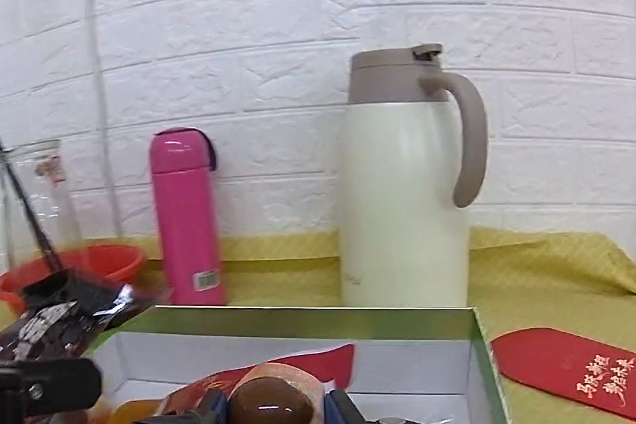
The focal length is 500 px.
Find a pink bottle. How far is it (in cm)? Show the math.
Pixel: (185, 221)
Endpoints: (156, 219), (216, 215)
Size in pixels = √((216 − 156)² + (219 − 215)²) = 60 px
Actual size ≈ 6.6 cm
Distance = focal length × actual size / size in pixels = 500 × 6.6 / 60 = 55.0 cm
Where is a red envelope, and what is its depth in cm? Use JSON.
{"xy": [624, 385], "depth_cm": 31.0}
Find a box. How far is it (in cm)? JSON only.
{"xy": [490, 372], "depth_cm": 25.2}
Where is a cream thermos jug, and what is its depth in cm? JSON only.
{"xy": [403, 191], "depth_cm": 43.0}
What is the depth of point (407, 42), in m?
0.493
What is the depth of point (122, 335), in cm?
39.4
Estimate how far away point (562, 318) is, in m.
0.434
